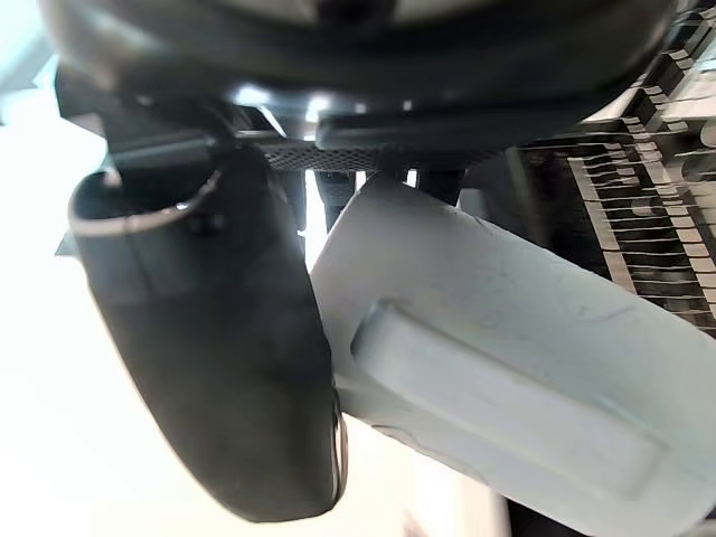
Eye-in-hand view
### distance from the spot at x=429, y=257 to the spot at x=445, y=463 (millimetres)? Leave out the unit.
52

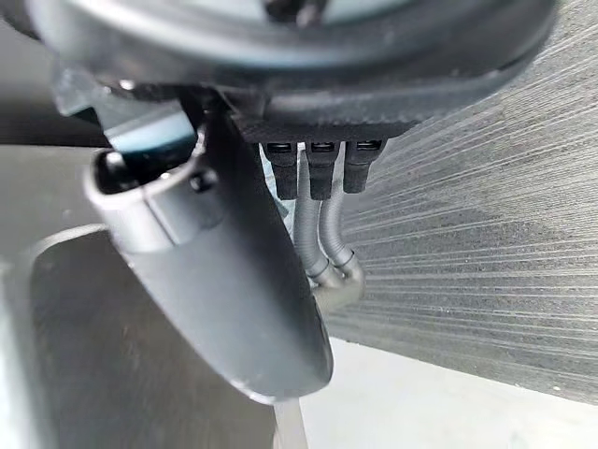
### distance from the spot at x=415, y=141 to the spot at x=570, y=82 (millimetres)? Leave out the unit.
265

